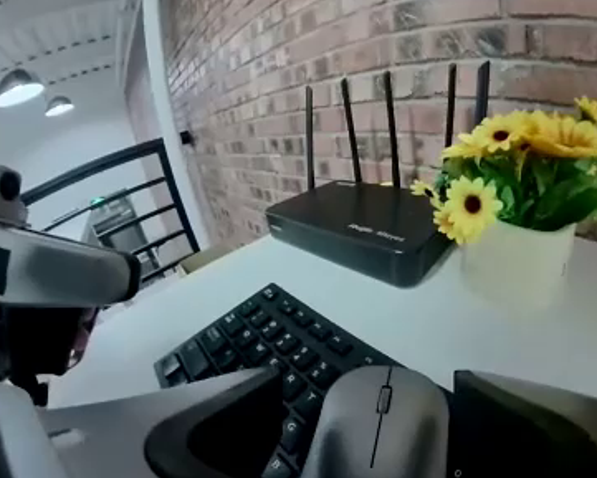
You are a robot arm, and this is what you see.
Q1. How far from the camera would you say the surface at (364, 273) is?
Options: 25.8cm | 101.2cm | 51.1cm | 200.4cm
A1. 25.8cm

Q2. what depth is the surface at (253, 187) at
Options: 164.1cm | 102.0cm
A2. 102.0cm

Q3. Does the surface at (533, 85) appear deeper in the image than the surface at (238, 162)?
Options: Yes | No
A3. No

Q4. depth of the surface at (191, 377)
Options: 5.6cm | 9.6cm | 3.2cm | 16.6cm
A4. 16.6cm

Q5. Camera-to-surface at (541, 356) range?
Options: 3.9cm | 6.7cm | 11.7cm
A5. 11.7cm

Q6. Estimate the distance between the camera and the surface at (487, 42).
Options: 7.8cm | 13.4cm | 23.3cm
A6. 23.3cm

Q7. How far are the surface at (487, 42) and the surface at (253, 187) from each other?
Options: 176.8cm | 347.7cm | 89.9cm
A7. 89.9cm

